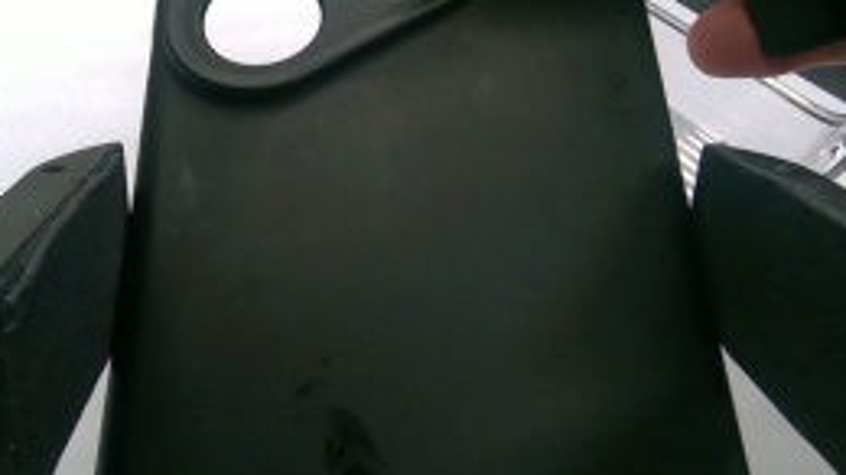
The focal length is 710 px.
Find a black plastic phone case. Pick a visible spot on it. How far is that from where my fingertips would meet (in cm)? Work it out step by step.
Where the fingertips would meet: at (398, 188), depth ≈ 11.2 cm
Black plastic phone case: at (418, 388), depth ≈ 8.2 cm
Forward = object depth − fingertip depth = 8.2 − 11.2 = -3.0 cm
Right of the fingertips ≈ 0.0 cm
Down from the fingertips ≈ 2.3 cm
Total distance = √(forward² + right² + down²) = √((-3.0)² + 0.0² + 2.3²) = 3.8 cm
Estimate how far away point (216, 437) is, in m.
0.081
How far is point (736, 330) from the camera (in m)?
0.083
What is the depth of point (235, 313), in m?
0.086
